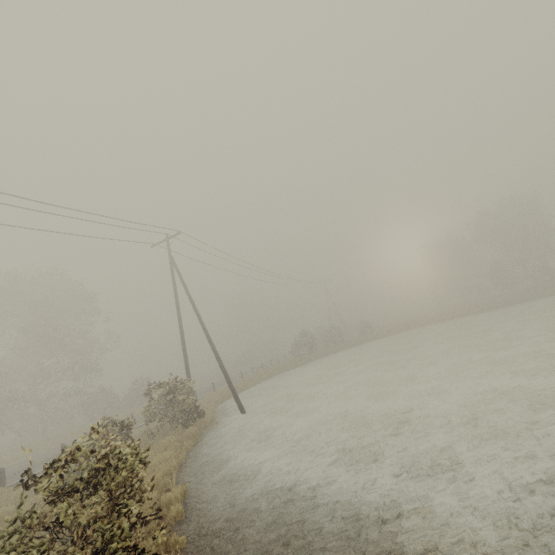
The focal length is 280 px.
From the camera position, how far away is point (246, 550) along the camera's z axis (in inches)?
192

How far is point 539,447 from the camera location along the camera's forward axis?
5.70 meters

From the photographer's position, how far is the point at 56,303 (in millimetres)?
28781

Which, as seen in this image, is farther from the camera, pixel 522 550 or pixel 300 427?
pixel 300 427

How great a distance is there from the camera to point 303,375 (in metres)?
24.8

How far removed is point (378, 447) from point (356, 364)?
621 inches

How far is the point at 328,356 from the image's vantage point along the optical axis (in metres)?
33.2

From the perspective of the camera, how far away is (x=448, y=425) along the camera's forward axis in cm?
780

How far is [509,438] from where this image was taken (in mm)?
6352

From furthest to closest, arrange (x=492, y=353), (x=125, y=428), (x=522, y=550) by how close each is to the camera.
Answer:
(x=492, y=353) → (x=125, y=428) → (x=522, y=550)

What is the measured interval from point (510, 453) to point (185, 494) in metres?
7.79

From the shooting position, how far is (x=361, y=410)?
36.3 ft

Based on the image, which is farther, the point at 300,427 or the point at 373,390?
the point at 373,390

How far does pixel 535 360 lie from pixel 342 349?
2501 cm

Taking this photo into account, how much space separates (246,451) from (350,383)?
28.1 feet

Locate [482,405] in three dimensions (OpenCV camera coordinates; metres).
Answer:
(6.34, 3.95, 8.58)

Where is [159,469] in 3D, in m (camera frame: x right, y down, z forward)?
(-3.91, 6.39, 9.23)

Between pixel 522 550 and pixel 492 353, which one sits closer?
pixel 522 550

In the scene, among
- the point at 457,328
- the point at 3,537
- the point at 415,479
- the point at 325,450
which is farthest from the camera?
the point at 457,328
